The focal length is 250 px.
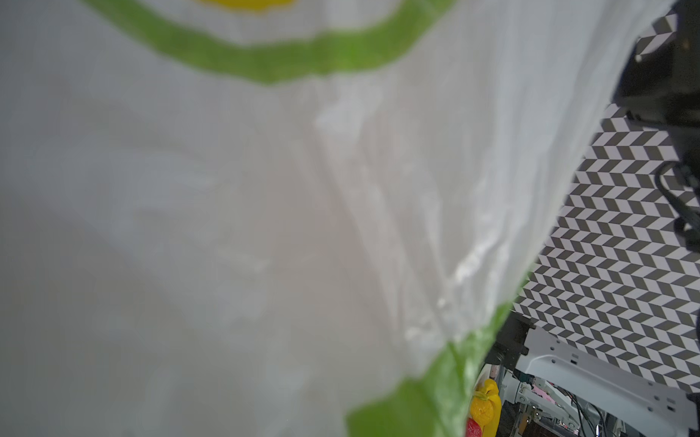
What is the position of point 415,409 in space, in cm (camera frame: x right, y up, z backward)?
(6.0, -16.3, -22.2)

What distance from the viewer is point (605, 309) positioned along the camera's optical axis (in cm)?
51.7

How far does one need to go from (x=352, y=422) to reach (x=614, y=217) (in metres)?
0.639

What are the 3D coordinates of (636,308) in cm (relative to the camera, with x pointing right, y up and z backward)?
(60.0, -17.5, -48.0)

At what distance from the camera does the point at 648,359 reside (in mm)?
475

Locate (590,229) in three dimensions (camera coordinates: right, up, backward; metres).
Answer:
(0.526, -0.021, -0.518)

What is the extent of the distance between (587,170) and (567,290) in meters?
0.263

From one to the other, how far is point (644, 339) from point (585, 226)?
0.809 feet

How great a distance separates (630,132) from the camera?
1.471 ft

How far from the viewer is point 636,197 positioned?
0.461 metres

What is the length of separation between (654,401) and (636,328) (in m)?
0.322

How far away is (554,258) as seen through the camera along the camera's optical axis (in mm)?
572

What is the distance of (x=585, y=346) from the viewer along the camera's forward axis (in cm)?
55.6

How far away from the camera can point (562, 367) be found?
0.304 metres

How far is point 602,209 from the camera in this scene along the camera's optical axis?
50.0cm

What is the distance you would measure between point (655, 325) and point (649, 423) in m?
0.320

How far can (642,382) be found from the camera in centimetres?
28.3

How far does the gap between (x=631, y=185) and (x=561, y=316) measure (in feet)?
1.029
